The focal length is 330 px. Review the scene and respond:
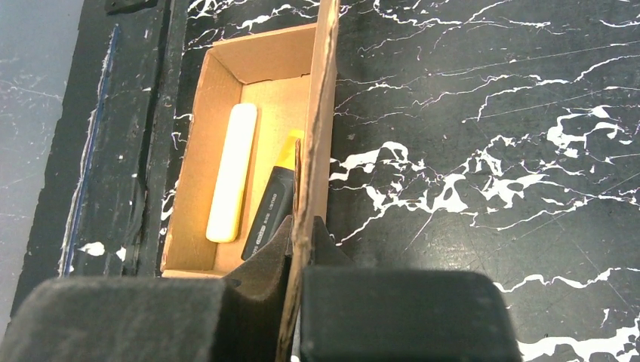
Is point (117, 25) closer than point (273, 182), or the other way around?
point (273, 182)

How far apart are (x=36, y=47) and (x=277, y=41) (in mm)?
380

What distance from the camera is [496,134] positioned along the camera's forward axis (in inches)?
9.05

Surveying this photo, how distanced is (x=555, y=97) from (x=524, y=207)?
82 mm

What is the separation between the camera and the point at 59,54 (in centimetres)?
39.7

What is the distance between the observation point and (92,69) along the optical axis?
371mm

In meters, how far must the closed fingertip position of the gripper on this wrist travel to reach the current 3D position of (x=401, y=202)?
0.108

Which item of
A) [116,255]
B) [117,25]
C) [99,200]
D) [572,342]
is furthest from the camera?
[117,25]

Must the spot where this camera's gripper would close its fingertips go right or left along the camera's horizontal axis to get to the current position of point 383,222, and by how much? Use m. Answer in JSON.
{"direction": "right", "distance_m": 0.053}

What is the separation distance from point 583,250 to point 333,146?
0.178 metres

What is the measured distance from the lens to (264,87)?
0.281 metres

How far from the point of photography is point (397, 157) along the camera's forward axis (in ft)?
0.804

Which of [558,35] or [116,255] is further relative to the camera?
[116,255]

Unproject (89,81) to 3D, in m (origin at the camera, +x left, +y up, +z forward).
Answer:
(0.262, 0.117, 0.367)

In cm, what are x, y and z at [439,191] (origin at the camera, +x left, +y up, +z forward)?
(-8.4, -0.5, 23.0)

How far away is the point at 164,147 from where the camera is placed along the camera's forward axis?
314 millimetres

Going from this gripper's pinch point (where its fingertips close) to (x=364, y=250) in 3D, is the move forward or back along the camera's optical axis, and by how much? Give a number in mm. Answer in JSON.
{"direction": "forward", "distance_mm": 84}

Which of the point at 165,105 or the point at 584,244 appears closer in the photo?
the point at 584,244

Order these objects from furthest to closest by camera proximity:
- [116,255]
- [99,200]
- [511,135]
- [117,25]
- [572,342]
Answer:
[117,25]
[99,200]
[116,255]
[511,135]
[572,342]

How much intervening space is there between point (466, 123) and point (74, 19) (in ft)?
1.571

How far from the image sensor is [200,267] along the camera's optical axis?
0.771ft

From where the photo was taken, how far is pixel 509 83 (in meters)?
0.237

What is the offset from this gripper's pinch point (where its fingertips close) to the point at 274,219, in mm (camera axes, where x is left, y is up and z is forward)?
(25, -7, 82)

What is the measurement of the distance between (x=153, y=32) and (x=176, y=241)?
27.1 cm

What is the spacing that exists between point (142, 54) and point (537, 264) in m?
0.417

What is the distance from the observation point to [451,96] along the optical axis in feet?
0.809

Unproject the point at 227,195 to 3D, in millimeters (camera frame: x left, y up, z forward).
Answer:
(70, -9, 247)
